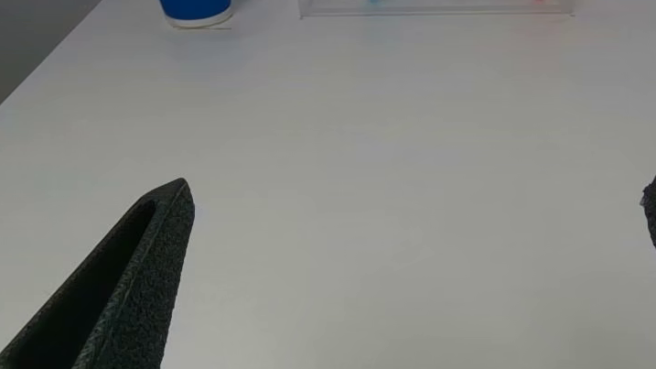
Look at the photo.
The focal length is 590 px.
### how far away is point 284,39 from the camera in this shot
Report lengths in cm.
50.3

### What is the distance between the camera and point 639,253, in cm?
28.1

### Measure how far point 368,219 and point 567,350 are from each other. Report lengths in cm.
12.2

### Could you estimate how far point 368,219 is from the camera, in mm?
318

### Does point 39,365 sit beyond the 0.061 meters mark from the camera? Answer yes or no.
yes

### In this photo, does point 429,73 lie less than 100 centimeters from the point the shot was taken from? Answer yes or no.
yes

